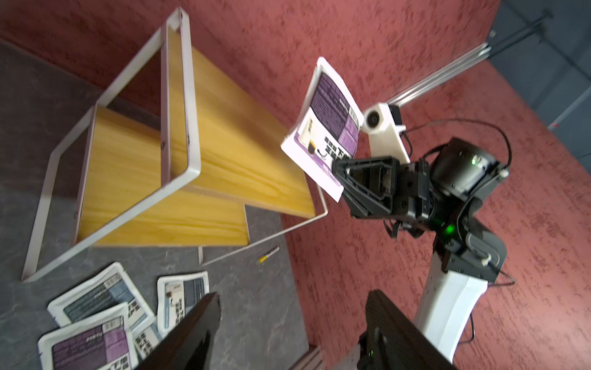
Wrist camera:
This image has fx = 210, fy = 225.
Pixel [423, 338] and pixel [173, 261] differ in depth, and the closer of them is pixel [423, 338].
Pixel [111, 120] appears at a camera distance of 31.7 cm.
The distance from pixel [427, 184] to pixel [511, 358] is 70.3 cm.
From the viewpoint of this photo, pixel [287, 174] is 37.5 cm away.
